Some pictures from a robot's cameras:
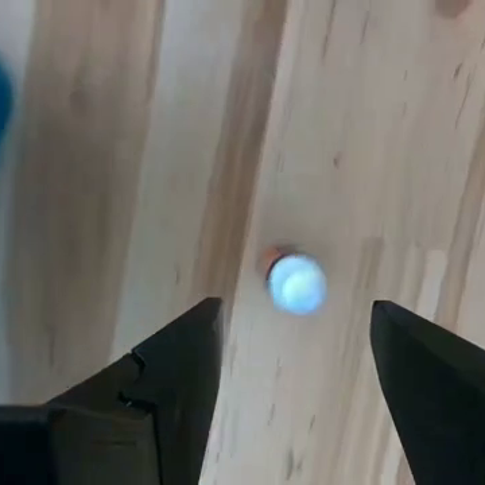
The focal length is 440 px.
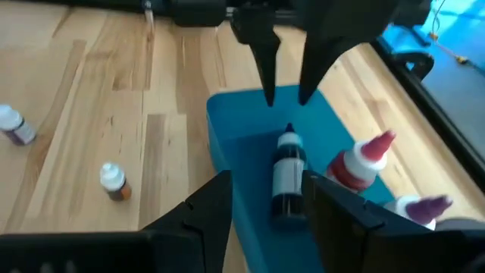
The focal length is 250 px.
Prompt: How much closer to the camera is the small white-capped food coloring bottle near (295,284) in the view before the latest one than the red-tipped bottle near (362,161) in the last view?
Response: 2.1 inches

